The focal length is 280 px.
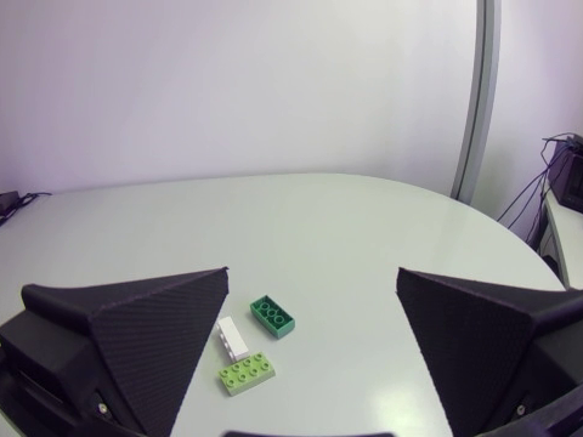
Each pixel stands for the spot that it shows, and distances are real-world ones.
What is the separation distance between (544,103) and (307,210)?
118.1 cm

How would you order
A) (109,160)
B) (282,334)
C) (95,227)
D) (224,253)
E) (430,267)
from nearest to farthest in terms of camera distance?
(282,334)
(430,267)
(224,253)
(95,227)
(109,160)

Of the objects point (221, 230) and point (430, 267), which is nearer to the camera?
point (430, 267)

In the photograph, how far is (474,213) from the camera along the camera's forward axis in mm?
610

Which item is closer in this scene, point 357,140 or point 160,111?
point 160,111

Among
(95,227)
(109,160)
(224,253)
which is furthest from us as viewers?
(109,160)

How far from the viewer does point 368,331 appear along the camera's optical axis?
1.167 ft

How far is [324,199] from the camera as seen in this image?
0.692m

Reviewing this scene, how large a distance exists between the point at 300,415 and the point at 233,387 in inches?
3.23

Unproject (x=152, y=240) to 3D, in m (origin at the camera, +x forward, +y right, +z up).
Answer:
(0.550, -0.304, -0.051)

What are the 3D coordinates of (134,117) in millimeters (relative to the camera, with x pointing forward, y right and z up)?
(701, -484, 296)

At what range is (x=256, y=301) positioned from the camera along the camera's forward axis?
0.385 metres

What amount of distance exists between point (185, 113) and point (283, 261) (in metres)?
0.528

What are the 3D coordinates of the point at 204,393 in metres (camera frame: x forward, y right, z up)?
(0.279, -0.111, -0.215)

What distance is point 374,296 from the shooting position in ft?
1.353

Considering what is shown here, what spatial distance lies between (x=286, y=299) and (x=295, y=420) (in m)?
0.195

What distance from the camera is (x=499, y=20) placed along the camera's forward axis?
38.8cm

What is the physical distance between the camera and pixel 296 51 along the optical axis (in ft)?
2.148

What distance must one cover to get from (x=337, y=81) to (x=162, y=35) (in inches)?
20.69

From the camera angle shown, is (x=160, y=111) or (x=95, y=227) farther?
(x=160, y=111)

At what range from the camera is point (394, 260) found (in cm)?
48.3

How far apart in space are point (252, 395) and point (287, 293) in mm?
179

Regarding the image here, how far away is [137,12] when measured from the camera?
0.530m
